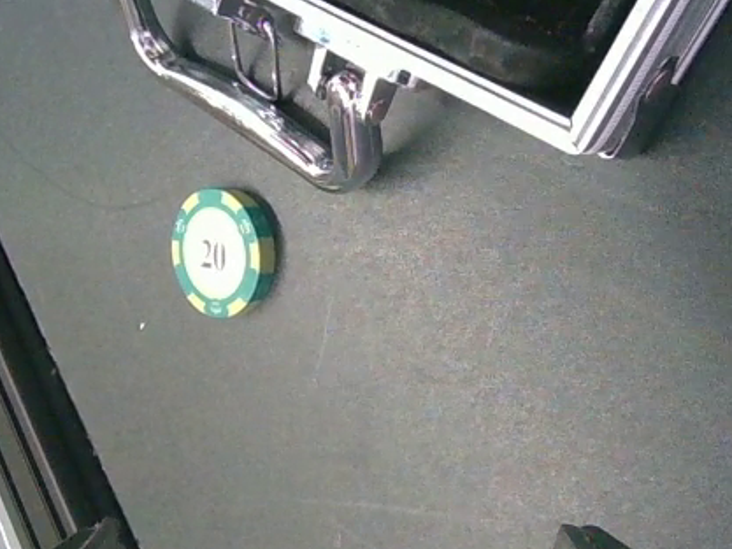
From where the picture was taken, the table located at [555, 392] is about 155 millimeters away.
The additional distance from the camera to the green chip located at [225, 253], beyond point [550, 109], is 88 millimeters.
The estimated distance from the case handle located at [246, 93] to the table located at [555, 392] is 117 millimeters.
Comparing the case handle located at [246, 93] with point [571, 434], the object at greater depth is the case handle located at [246, 93].
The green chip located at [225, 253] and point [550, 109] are 116 millimeters apart.
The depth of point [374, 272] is 182 millimeters.
